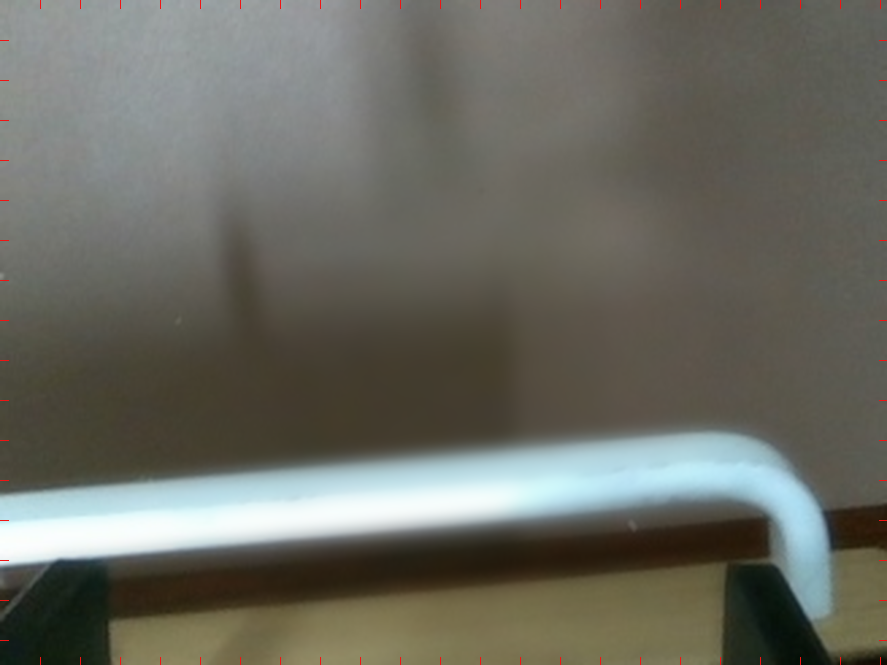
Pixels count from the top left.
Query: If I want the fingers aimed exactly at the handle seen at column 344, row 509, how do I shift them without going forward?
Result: 0.013 m to the left and 0.009 m up, then it's aligned.
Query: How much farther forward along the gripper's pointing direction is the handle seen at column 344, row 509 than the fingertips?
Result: Roughly 0.010 m.
